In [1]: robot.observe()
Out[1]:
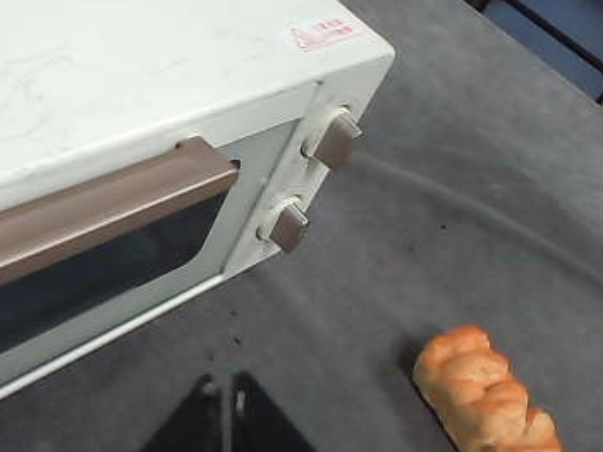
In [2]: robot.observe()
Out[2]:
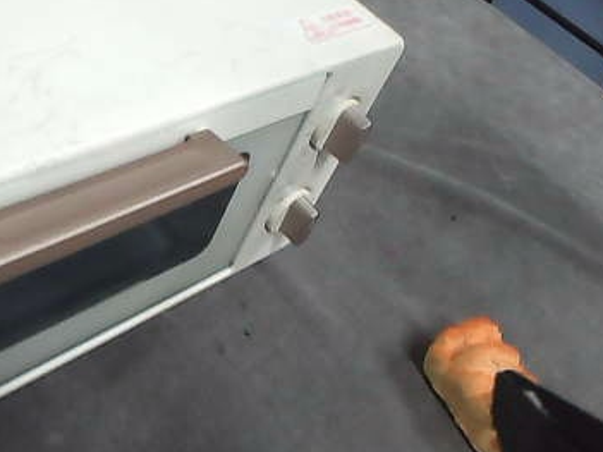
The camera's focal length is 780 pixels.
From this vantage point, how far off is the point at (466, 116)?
Approximately 814 millimeters.
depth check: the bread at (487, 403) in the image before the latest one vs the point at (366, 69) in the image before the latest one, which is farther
That would be the bread at (487, 403) in the image before the latest one.
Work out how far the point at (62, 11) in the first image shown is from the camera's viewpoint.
That's 339 millimeters.
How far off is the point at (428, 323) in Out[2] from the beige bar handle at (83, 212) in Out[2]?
roughly 366 millimeters
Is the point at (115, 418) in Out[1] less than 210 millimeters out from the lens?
No.
